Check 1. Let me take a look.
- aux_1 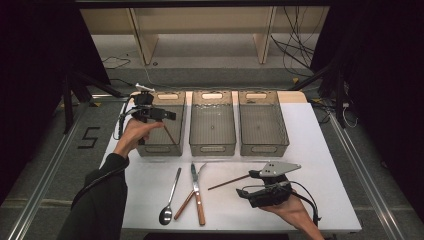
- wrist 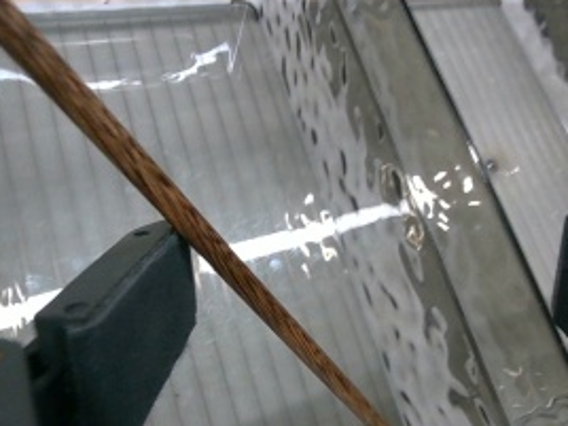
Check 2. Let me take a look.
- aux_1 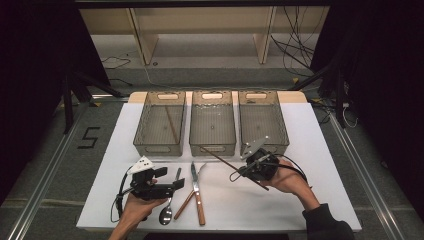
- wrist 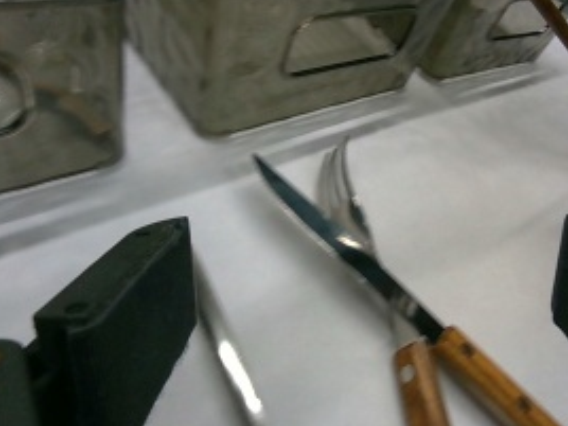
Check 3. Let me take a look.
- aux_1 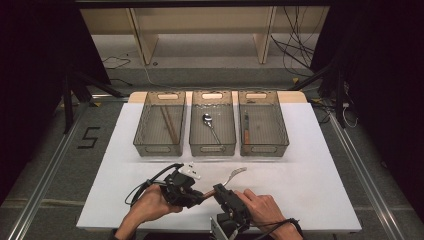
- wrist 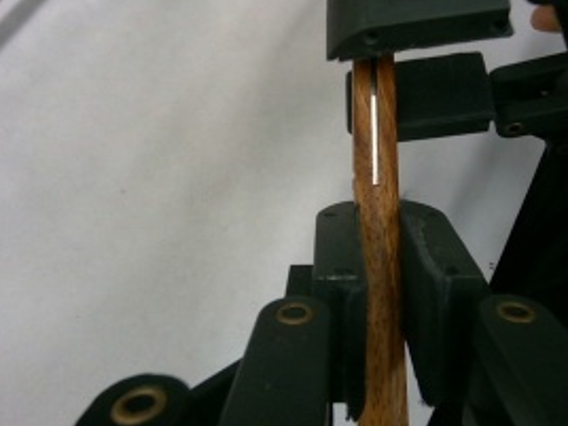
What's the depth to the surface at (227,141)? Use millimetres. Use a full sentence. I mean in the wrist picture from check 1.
Relative to the camera, the surface at (227,141) sits at a depth of 231 mm.
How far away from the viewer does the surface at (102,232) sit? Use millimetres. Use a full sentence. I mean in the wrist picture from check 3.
The surface at (102,232) appears at a camera distance of 178 mm.
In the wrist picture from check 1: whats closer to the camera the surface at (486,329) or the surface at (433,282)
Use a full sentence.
Between the surface at (433,282) and the surface at (486,329), the nearer to the camera turns out to be the surface at (433,282).
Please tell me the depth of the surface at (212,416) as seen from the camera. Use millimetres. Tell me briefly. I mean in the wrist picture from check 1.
The surface at (212,416) is at a depth of 190 mm.
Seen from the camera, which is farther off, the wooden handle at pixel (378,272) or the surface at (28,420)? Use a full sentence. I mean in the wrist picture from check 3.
Comparing the wooden handle at pixel (378,272) with the surface at (28,420), the object at greater depth is the surface at (28,420).
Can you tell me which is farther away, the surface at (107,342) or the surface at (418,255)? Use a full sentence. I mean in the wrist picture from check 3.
Of the surface at (107,342) and the surface at (418,255), the one farther from the camera is the surface at (107,342).
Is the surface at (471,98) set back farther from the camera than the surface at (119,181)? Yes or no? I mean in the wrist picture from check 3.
No
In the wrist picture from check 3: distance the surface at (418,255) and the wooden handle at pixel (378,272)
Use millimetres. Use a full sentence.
The surface at (418,255) and the wooden handle at pixel (378,272) are 12 mm apart.
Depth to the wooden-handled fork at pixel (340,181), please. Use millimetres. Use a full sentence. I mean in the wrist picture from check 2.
The range from the camera to the wooden-handled fork at pixel (340,181) is 212 mm.
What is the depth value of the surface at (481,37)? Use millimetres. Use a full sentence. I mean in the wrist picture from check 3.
Relative to the camera, the surface at (481,37) sits at a depth of 81 mm.
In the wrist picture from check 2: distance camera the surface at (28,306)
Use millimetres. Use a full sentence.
The z-distance from the camera to the surface at (28,306) is 159 mm.
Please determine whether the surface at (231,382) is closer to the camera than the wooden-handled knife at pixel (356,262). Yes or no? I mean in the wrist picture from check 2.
Yes
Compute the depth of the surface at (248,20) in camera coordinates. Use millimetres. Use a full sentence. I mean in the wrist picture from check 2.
By my estimate, the surface at (248,20) is 176 mm from the camera.
